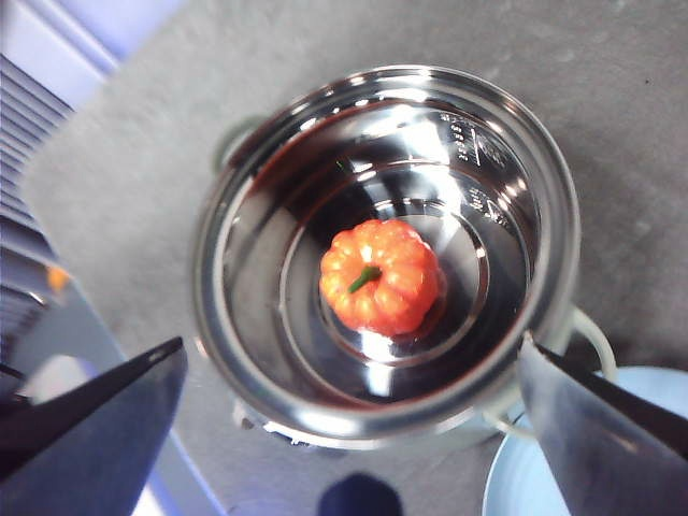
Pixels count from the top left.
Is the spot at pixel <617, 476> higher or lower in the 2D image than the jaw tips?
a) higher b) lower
b
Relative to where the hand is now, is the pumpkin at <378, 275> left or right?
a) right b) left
a
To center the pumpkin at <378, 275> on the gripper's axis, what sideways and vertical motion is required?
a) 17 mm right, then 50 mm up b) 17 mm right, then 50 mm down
b
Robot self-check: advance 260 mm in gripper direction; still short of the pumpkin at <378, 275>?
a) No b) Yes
a
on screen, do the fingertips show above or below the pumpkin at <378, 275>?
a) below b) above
a
